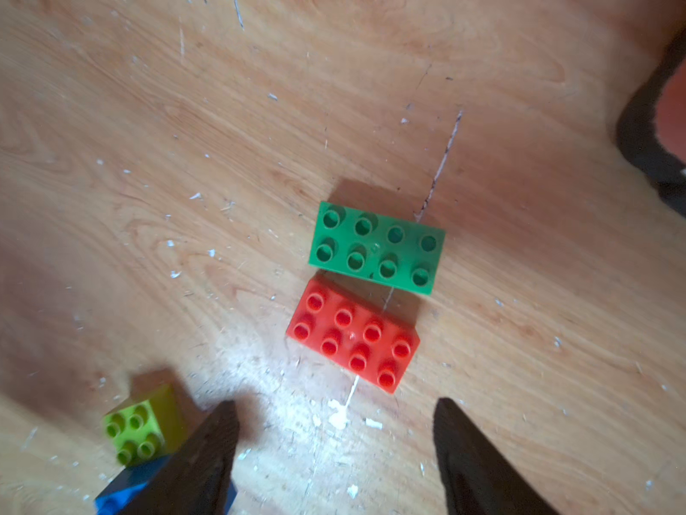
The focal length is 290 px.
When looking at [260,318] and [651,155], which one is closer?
[651,155]

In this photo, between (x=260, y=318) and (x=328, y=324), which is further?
(x=260, y=318)

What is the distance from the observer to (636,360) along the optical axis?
0.16 meters

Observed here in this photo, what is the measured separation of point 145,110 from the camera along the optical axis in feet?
0.56

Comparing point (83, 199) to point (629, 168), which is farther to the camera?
point (83, 199)

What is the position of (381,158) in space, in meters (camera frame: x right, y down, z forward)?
(0.021, -0.052, 0.161)

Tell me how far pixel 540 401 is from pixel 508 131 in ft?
0.46

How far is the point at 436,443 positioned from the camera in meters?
0.10

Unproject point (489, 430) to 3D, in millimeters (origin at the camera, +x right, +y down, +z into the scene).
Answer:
(84, 93, 170)

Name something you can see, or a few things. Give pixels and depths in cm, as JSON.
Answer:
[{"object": "red brick", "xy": [353, 342], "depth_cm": 15.2}, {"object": "green brick", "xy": [377, 247], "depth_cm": 14.7}]

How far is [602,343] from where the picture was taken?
159 millimetres

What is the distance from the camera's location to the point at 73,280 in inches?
7.39

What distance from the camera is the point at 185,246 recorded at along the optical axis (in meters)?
0.18

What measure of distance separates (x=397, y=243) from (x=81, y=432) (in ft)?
0.80

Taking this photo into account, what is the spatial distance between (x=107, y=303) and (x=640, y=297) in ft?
1.03

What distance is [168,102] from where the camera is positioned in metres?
0.17

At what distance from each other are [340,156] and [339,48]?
0.178ft

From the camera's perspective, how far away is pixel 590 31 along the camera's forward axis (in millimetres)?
144
